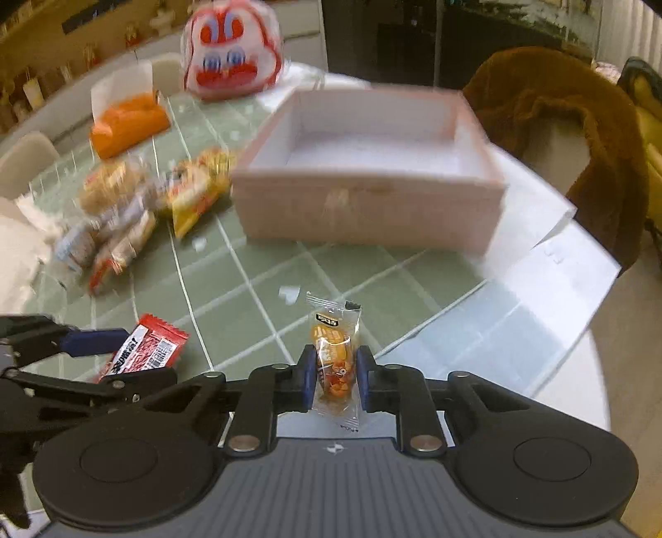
Q: Point to an orange snack, then give the depth in inches.
A: [334, 359], 4.9 in
Q: At which pixel can you see a pink box, and how far away, in inches?
A: [368, 207], 8.1 in
Q: Give me the depth of the surface at [596, 230]. Measure in inches.
A: 15.4
